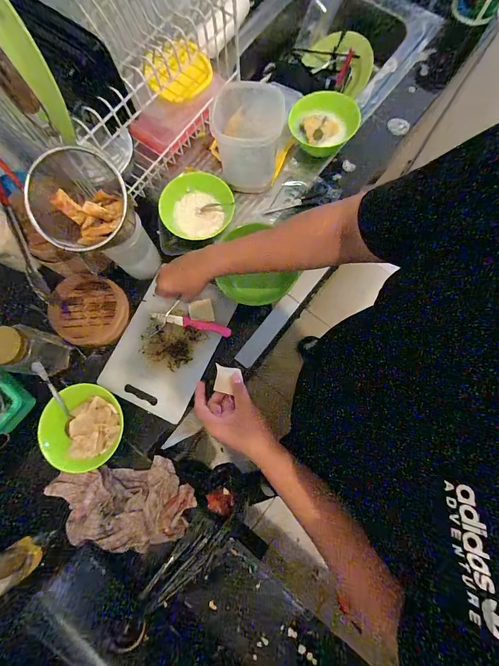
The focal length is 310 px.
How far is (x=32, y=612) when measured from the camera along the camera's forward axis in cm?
47.6

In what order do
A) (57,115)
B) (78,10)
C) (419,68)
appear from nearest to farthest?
(57,115) → (78,10) → (419,68)

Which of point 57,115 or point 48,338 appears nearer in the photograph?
point 57,115

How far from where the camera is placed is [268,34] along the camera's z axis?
92.1cm

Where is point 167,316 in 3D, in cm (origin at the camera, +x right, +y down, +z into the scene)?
(-17.2, -3.4, 64.9)

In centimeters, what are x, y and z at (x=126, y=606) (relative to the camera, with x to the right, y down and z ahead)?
(-19.8, 43.8, 49.6)

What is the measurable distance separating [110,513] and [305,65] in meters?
1.244

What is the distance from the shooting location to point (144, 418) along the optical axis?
0.620 meters

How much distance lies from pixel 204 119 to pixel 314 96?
253 millimetres

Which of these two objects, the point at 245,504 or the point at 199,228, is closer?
the point at 245,504

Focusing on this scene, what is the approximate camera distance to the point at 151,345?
64.0 cm

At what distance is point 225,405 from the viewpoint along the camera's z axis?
0.504 m

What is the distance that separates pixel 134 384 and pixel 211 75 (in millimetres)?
695

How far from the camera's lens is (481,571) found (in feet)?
0.570

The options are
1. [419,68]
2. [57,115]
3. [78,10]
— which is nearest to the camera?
[57,115]

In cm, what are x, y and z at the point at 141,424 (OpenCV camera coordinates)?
(-21.6, 18.2, 61.7)

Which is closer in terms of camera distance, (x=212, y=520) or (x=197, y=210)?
(x=212, y=520)

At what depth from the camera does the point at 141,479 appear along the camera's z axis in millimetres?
590

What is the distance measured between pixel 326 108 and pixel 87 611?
1062 millimetres

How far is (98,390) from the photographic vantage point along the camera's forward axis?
59.2 centimetres

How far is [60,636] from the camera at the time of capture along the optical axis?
45.9 cm

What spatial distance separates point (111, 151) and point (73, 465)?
23.38 inches

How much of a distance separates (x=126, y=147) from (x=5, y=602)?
2.658ft
